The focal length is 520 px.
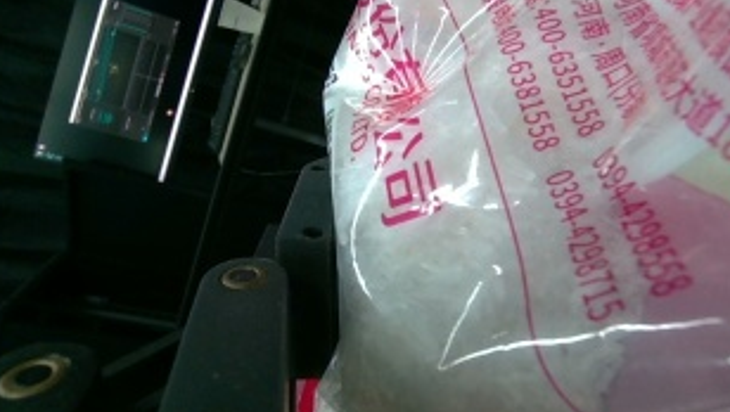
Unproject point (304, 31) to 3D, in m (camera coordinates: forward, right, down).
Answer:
(1.704, -0.197, -0.575)

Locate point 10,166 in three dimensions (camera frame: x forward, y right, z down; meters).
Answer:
(1.882, -1.257, -0.139)

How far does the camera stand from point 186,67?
5.319ft

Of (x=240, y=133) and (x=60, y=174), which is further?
(x=60, y=174)

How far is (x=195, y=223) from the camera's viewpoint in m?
1.777

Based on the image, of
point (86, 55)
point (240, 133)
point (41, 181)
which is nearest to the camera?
point (240, 133)

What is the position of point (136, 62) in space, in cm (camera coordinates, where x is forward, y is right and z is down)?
(159.7, -69.6, -43.8)

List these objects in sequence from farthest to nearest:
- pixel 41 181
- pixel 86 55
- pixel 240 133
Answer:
pixel 41 181 → pixel 86 55 → pixel 240 133

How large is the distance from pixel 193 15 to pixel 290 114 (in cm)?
41.7

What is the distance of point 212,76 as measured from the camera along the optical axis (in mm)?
1639

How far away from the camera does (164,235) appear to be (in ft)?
5.908

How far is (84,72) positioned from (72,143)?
0.221 m

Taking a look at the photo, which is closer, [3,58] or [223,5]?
[223,5]

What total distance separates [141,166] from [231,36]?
0.501 m

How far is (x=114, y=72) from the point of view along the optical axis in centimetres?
159.3

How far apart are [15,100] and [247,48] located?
104.0 cm

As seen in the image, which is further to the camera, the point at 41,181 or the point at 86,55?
the point at 41,181

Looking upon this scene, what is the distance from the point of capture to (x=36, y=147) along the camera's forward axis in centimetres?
161.5

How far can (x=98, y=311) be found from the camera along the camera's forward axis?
184.7cm

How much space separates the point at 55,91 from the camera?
1.582m

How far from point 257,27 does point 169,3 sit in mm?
491

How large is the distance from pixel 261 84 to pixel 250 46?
0.453ft

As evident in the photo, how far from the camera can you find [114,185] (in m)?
1.708
